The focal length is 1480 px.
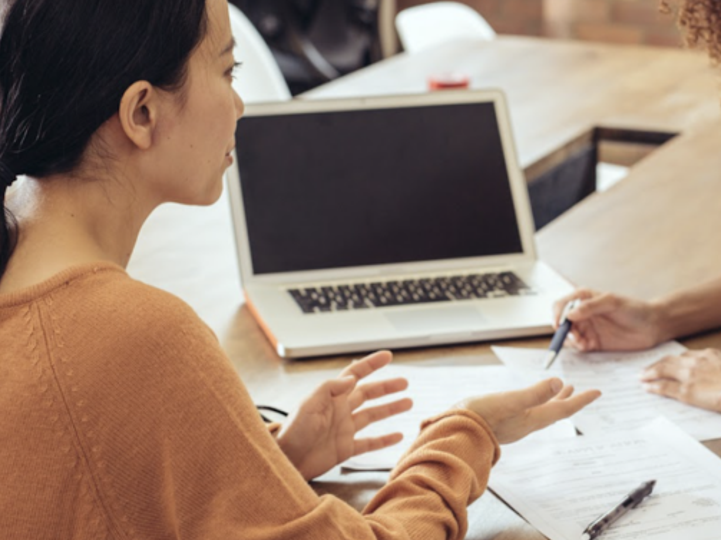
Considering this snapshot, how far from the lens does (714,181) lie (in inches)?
91.7

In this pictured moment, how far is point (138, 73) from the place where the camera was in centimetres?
106

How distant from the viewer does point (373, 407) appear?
1420 mm

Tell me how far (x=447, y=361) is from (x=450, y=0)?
155 inches

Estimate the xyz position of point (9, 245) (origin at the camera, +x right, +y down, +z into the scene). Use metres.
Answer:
(-0.26, -0.02, 1.10)

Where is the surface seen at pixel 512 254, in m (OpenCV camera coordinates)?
(0.19, -0.02, 1.87)

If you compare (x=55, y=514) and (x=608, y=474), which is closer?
(x=55, y=514)

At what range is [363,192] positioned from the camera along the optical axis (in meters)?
1.84

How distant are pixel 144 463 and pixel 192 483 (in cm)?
4

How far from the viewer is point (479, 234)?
1.87 meters

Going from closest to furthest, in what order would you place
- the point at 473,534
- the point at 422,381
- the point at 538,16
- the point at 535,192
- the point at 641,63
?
the point at 473,534 < the point at 422,381 < the point at 535,192 < the point at 641,63 < the point at 538,16

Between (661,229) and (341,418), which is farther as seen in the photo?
(661,229)

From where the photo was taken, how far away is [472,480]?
1251 millimetres

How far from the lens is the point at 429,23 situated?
3.63 m

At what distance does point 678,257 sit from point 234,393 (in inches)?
41.9

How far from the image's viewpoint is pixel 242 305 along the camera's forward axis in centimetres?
181

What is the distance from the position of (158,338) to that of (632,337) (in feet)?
2.54

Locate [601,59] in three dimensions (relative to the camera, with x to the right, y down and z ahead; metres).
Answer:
(0.53, -0.46, 3.23)

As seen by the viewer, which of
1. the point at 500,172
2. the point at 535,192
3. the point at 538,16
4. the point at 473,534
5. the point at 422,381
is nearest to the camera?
the point at 473,534

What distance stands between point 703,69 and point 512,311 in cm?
158

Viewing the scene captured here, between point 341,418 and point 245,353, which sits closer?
point 341,418

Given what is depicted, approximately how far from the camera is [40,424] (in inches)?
40.8

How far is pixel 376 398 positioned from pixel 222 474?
17.2 inches
